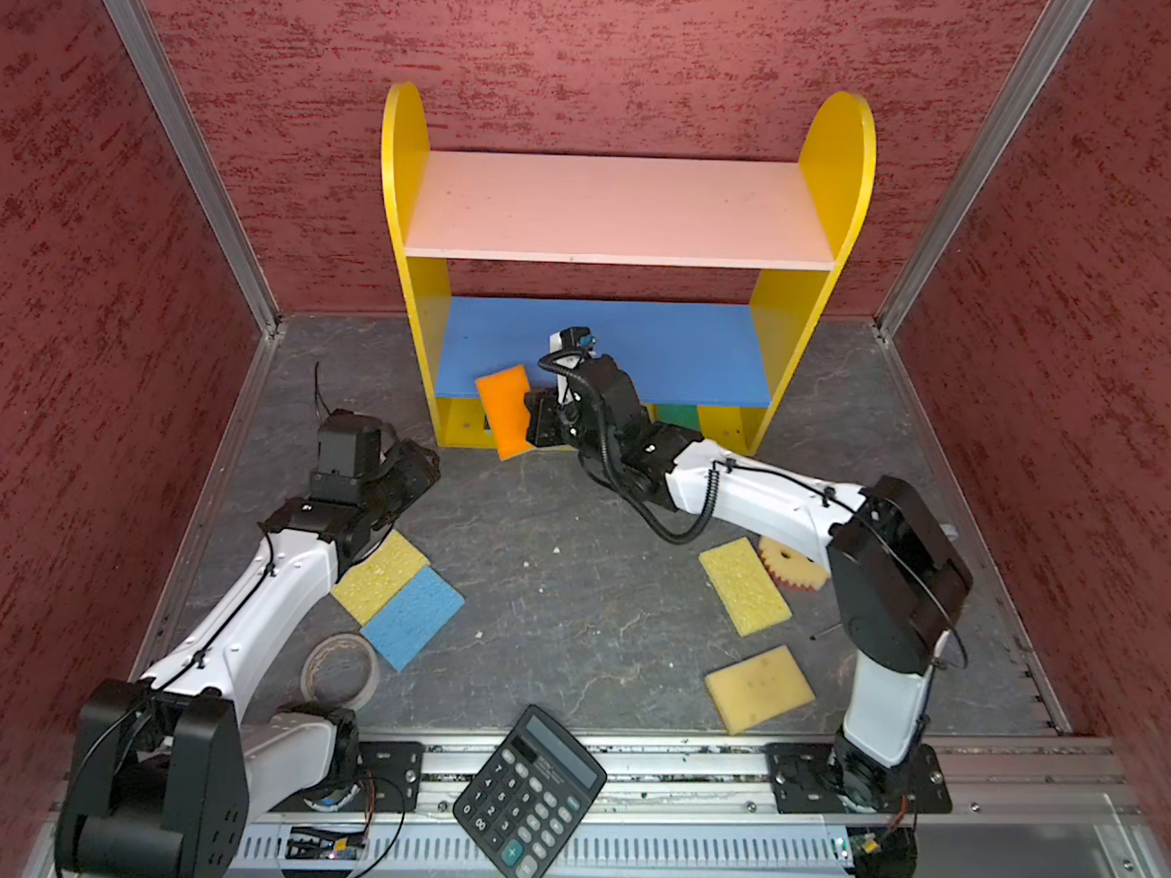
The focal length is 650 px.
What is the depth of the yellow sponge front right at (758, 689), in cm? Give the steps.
Actual size: about 11.7 cm
Opposite edges: (716, 706), (801, 672)
Size in pixels = sqrt((801 - 716)^2 + (706 - 672)^2) = 92 px
Distance from the camera = focal length * actual size / size in pixels = 650 * 11.7 / 92 = 82.7 cm
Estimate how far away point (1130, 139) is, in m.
0.760
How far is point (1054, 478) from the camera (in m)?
0.870
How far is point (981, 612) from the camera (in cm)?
89.2
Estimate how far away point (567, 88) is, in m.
0.920
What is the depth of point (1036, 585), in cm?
89.9
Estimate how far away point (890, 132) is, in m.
0.983
